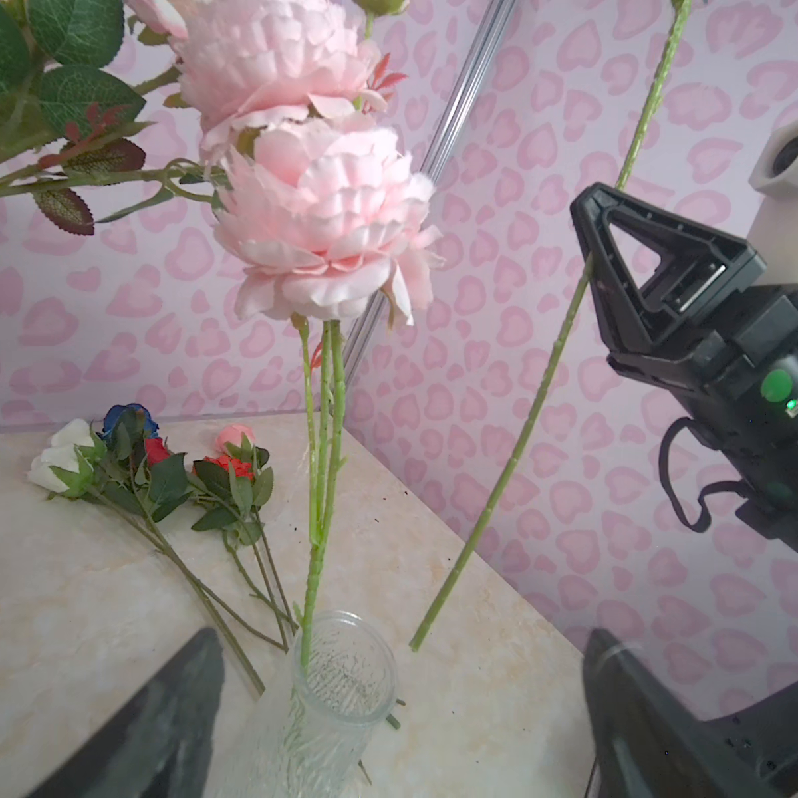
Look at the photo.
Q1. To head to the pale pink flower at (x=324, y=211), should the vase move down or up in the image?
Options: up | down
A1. up

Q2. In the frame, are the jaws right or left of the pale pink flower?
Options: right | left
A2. right

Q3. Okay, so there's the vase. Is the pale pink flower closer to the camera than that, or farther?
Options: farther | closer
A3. closer

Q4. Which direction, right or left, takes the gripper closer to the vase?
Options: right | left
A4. left

